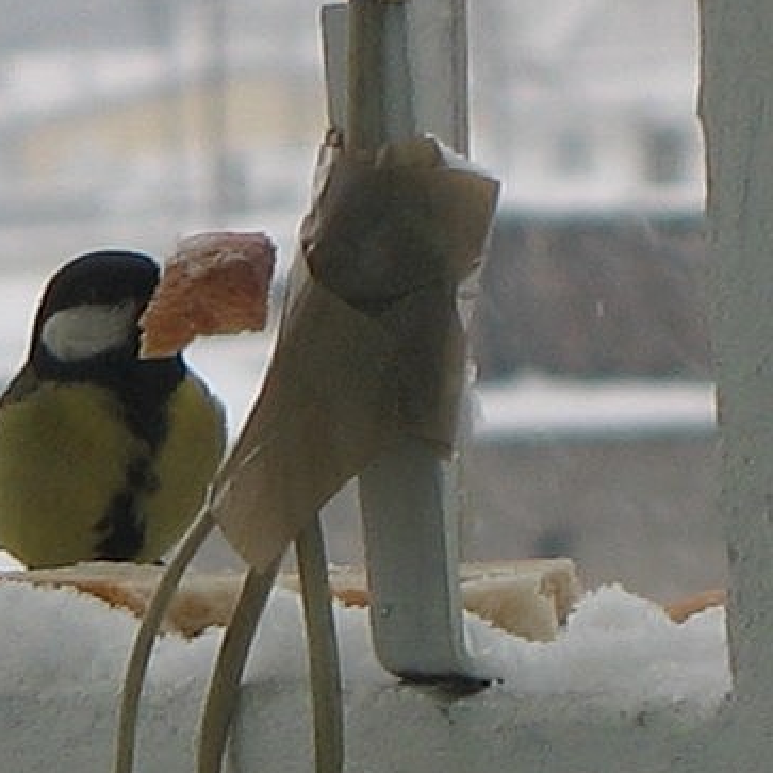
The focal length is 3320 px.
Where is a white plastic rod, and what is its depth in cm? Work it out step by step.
Location: (412, 463)
Edge pixels: (405, 3), (424, 680)
Size in pixels = √((424 − 405)² + (680 − 3)²) = 677 px
Real size ≈ 14.8 cm
Depth = focal length × real size / size in pixels = 3320 × 14.8 / 677 = 72.6 cm
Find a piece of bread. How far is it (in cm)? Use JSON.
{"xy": [218, 593], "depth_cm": 80.8}
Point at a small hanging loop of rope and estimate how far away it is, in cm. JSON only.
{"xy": [324, 771], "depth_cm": 72.3}
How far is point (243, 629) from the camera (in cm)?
73.8
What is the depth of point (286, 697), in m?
0.742
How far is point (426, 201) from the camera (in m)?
0.710
